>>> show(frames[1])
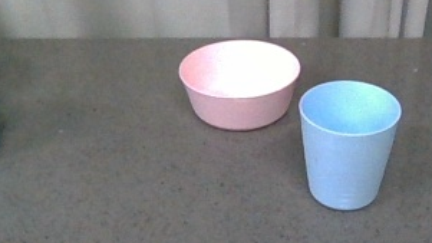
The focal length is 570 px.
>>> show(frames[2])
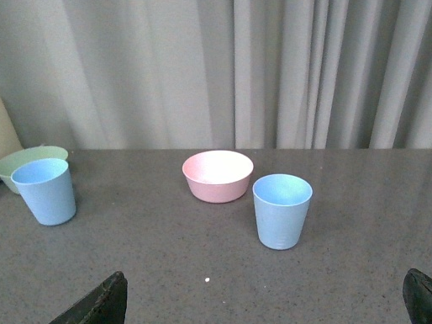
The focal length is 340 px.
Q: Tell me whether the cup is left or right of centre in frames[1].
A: right
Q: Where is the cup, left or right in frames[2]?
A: right
